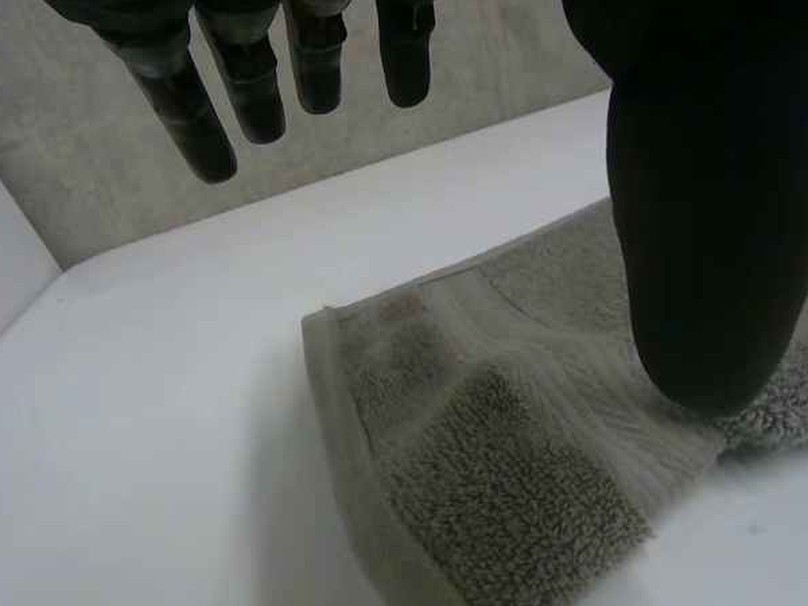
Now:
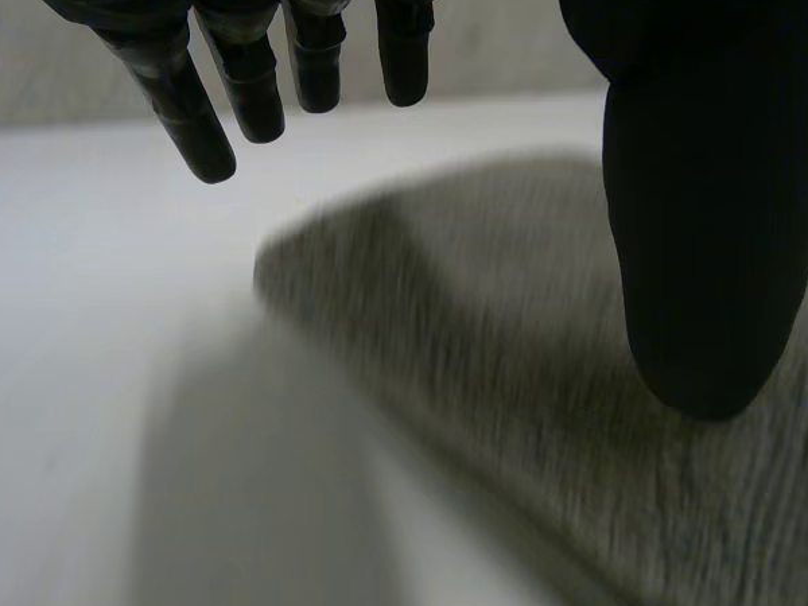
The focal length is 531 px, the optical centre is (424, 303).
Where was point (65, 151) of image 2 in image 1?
[337, 197]
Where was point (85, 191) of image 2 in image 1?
[396, 221]
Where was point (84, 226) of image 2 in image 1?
[431, 245]
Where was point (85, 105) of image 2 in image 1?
[328, 157]
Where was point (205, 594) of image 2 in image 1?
out of view
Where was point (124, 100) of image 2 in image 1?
[358, 145]
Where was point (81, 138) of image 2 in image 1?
[337, 184]
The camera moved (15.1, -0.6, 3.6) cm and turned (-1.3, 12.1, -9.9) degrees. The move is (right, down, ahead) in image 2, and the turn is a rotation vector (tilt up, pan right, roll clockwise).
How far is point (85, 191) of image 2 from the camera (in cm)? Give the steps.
Same point in image 1: (396, 221)
Lens distortion: small
Without the rotation = (396, 221) rotated by (1.3, -12.1, 9.9) degrees = (297, 192)
Disparity in x = 297 - 85 = 212 px
Pixels from centre = 297 - 424 = -127 px
Depth = (focal length · move right - pixels from centre · move ahead) / disparity = (531 · 15.1 - (-127) · 3.6) / 212 = (8018.1 - (-457.2)) / 212 = 8475.3 / 212 = 40.0 cm
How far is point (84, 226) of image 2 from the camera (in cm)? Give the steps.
Same point in image 1: (431, 245)
Lens distortion: small
Without the rotation = (431, 245) rotated by (1.3, -12.1, 9.9) degrees = (329, 224)
Disparity in x = 329 - 84 = 245 px
Pixels from centre = 329 - 424 = -95 px
Depth = (focal length · move right - pixels from centre · move ahead) / disparity = (531 · 15.1 - (-95) · 3.6) / 245 = (8018.1 - (-342)) / 245 = 8360.1 / 245 = 34.1 cm
